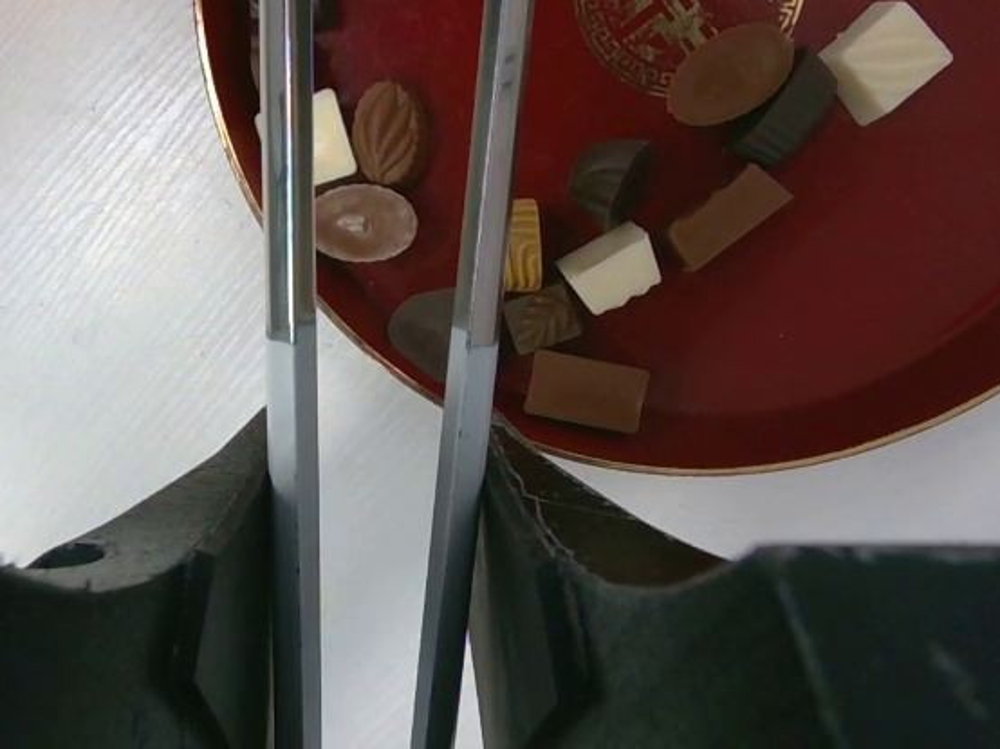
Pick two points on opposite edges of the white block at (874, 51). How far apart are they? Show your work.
True span: about 2.6 cm
Edges: (853, 25), (910, 95)
Apparent span = sqrt((910 - 853)^2 + (95 - 25)^2) = 90 px
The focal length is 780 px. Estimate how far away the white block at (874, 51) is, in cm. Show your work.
Depth = focal length * true span / apparent span = 780 * 2.6 / 90 = 22.5 cm
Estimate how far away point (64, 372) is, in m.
0.287
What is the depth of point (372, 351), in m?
0.244
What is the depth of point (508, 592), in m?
0.085
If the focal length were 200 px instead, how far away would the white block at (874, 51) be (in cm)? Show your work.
Depth = focal length * true span / apparent span = 200 * 2.6 / 90 = 5.8 cm
